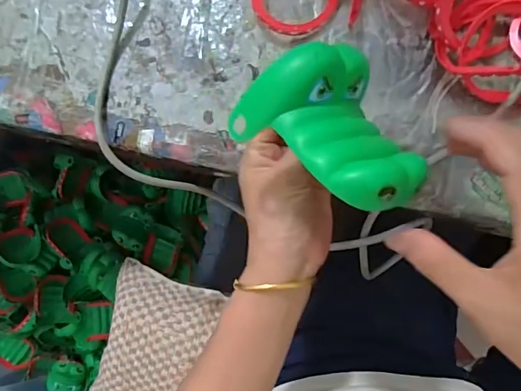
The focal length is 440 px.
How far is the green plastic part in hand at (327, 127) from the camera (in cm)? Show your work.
Edge pixels: (252, 83), (425, 181)
Physical span ≈ 10.9 cm
Span in pixels = √((425 - 252)² + (181 - 83)²) = 199 px
Depth = focal length · physical span / span in pixels = 440 · 10.9 / 199 = 24.1 cm
